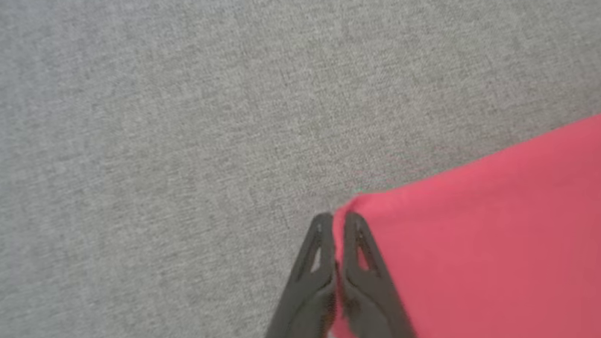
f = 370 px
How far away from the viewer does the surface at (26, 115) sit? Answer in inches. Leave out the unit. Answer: 5.6
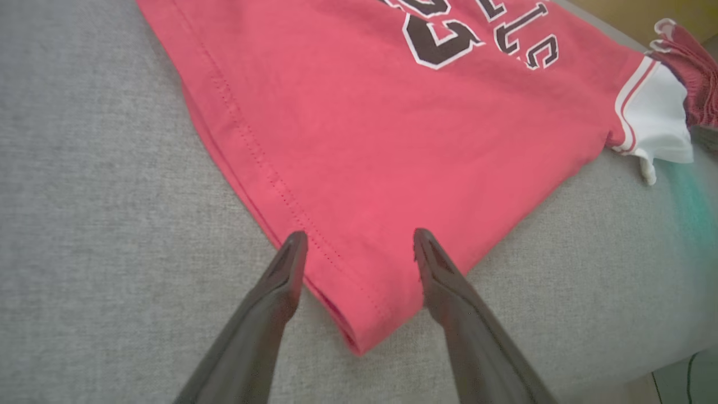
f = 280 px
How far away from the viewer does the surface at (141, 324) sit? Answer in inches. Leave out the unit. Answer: 4.1
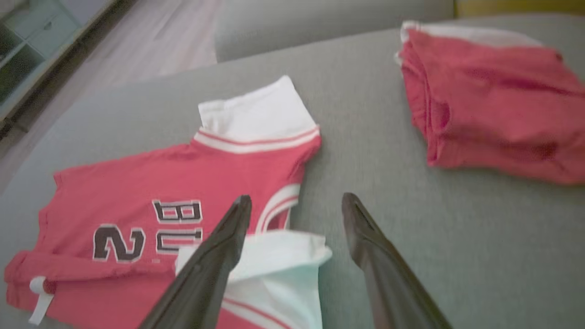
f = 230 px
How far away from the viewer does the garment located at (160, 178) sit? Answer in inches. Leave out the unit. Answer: 10.9
